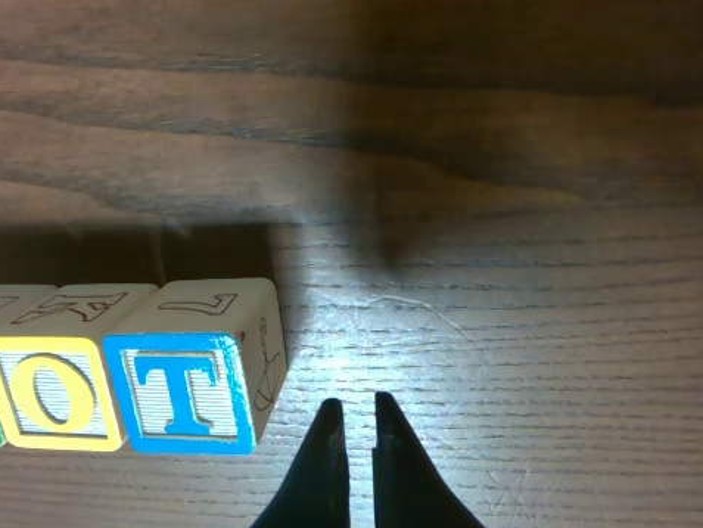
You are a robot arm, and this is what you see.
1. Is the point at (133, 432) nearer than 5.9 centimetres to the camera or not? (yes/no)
No.
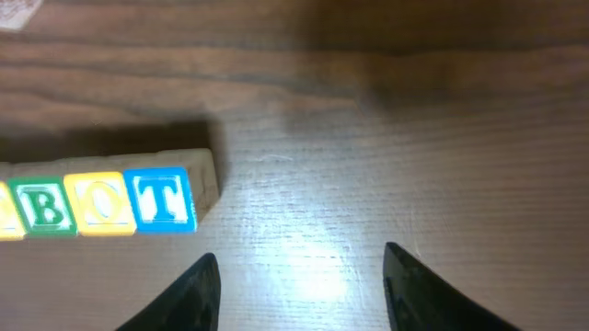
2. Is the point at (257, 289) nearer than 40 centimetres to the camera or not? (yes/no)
Yes.
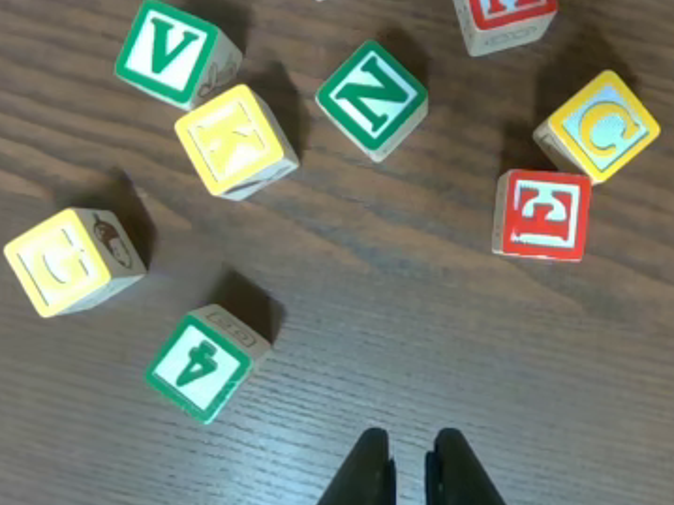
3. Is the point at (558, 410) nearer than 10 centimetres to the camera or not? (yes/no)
No.
